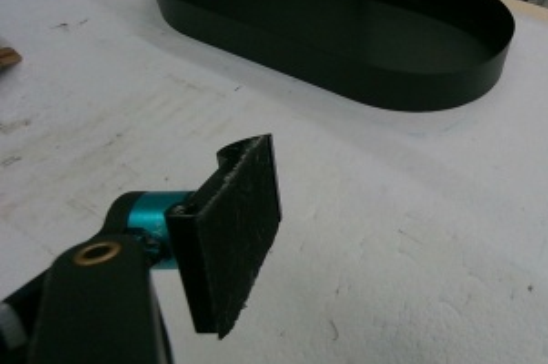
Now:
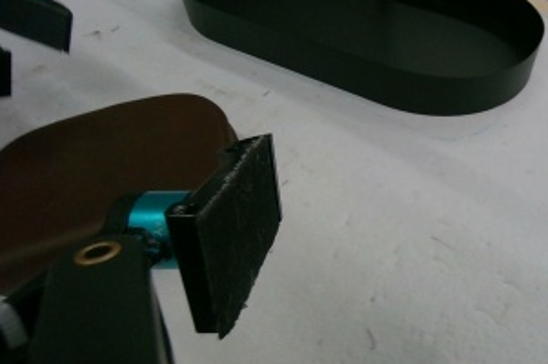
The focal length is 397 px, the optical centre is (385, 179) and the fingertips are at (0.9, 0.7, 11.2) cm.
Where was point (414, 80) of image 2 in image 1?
[385, 76]
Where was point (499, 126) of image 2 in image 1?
[469, 122]
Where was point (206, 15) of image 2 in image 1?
[179, 9]
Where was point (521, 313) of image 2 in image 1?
[483, 304]
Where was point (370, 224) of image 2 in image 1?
[337, 218]
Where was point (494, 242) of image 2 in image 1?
[460, 235]
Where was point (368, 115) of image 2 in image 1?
[340, 111]
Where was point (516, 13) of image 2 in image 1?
[489, 12]
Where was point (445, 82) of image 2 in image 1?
[415, 78]
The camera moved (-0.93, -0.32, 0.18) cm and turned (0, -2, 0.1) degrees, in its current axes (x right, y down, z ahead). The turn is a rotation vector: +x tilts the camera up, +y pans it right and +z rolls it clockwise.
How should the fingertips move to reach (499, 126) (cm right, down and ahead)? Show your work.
Same point in image 1: (469, 122)
Lens distortion: small
Without the rotation = (469, 122) rotated by (0, 2, -0.1) degrees = (483, 121)
Shift in x = 483 - 499 = -16 px
Pixels from centre = 483 - 385 = 98 px
Depth = (focal length * move right - pixels from centre * move ahead) / shift = (397 * (-0.93) - 98 * 0.18) / (-16) = (-369.21 - 17.64) / (-16) = -386.85 / (-16) = 24.2 cm
Right of the camera = (x - centre x) * depth / focal length = (499 - 385) * 24.2 / 397 = 6.9 cm
Down from the camera = (y - centre y) * depth / focal length = (126 - 179) * 24.2 / 397 = -3.2 cm
From the fingertips = (right, down, depth) - fingertips = (6.9, -3.2, 24.2) - (0.9, 0.7, 11.2) = (6.0, -3.9, 13.0) cm
Between the fingers? no
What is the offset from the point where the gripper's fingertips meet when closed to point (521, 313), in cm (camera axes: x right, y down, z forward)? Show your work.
Same point in image 1: (483, 304)
Lens distortion: small
Without the rotation = (483, 304) rotated by (0, 2, -0.1) degrees = (498, 305)
Shift in x = 498 - 521 = -23 px
Pixels from centre = 498 - 385 = 113 px
Depth = (focal length * move right - pixels from centre * move ahead) / shift = (397 * (-0.93) - 113 * 0.18) / (-23) = (-369.21 - 20.34) / (-23) = -389.55 / (-23) = 16.9 cm
Right of the camera = (x - centre x) * depth / focal length = (521 - 385) * 16.9 / 397 = 5.8 cm
Down from the camera = (y - centre y) * depth / focal length = (313 - 179) * 16.9 / 397 = 5.7 cm
From the fingertips = (right, down, depth) - fingertips = (5.8, 5.7, 16.9) - (0.9, 0.7, 11.2) = (4.9, 5.0, 5.7) cm
Between the fingers? no
